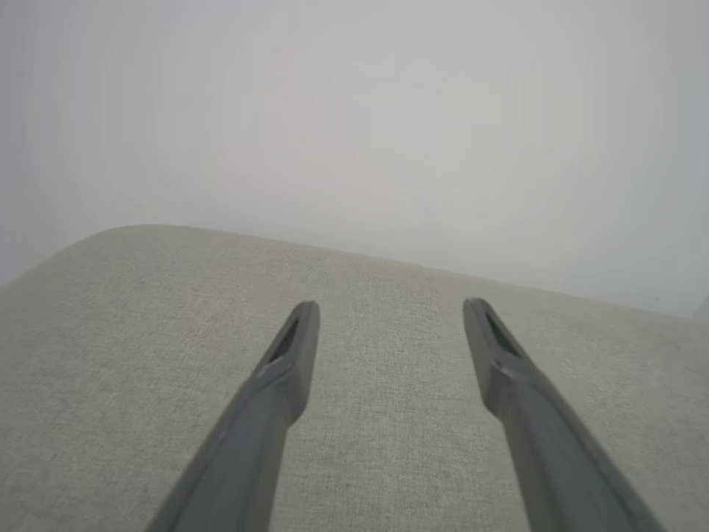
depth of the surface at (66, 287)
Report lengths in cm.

Its depth is about 35.6 cm.

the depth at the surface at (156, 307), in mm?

The surface at (156, 307) sits about 334 mm away.

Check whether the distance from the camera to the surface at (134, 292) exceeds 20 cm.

Yes

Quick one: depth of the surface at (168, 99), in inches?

Estimated at 21.3 in.

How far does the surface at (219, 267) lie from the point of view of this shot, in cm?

40.6 cm or so.

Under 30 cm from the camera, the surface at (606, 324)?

No

